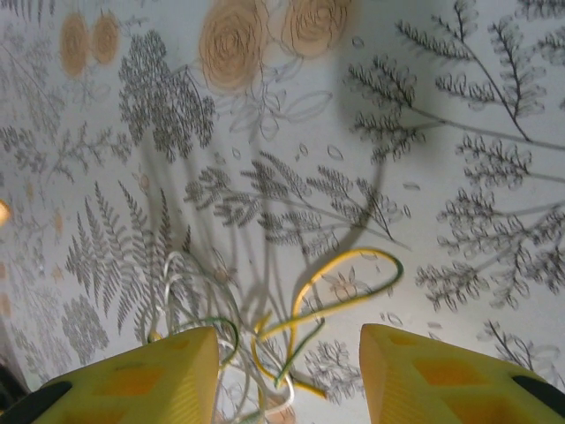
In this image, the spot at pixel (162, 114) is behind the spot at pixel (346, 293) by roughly 0.052 meters.
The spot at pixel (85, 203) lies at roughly 0.237 meters from the camera.
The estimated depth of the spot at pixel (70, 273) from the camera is 0.263 meters.
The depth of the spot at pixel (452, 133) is 0.100 meters.
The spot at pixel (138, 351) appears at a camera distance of 0.076 meters.
